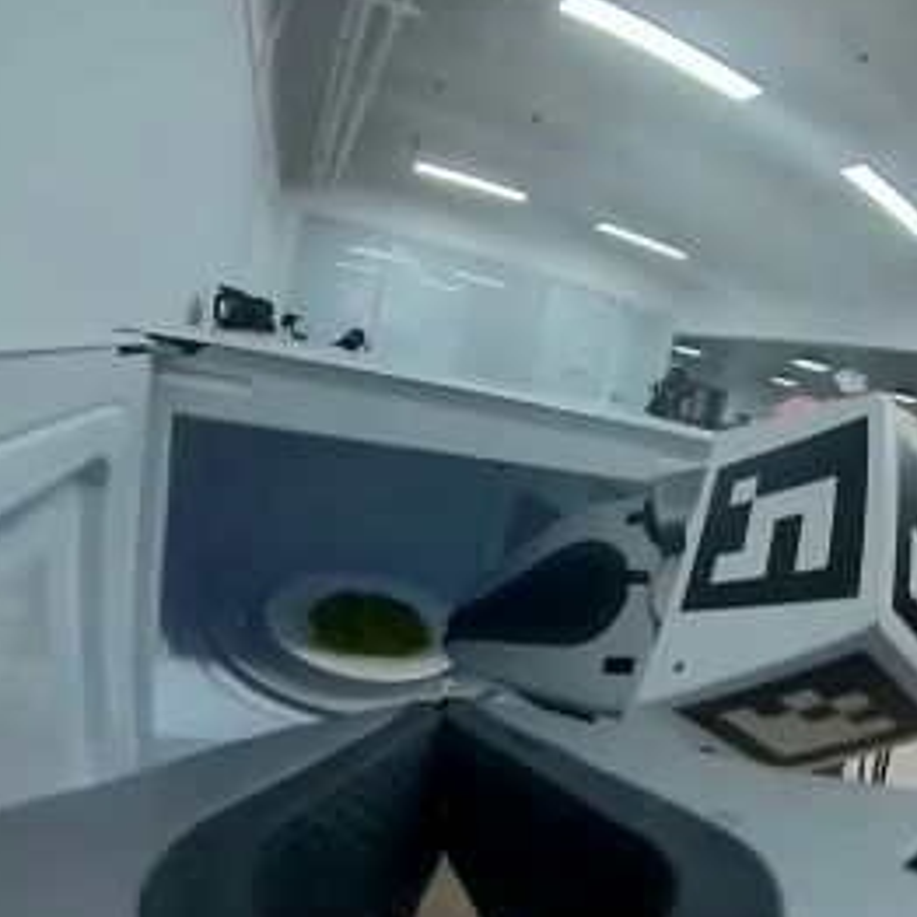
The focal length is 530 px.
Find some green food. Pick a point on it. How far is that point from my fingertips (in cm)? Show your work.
Where the fingertips would meet: at (465, 693), depth ~ 11.0 cm
Green food: at (362, 624), depth ~ 38.9 cm
Forward = object depth - fingertip depth = 38.9 - 11.0 = 27.9 cm
Right of the fingertips ~ -5.9 cm
Down from the fingertips ~ 7.9 cm
Distance = sqrt(forward**2 + right**2 + down**2) = sqrt(27.9**2 + (-5.9)**2 + 7.9**2) = 29.6 cm
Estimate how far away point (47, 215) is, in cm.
64.3
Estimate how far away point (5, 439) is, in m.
0.104
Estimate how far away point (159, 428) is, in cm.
21.9
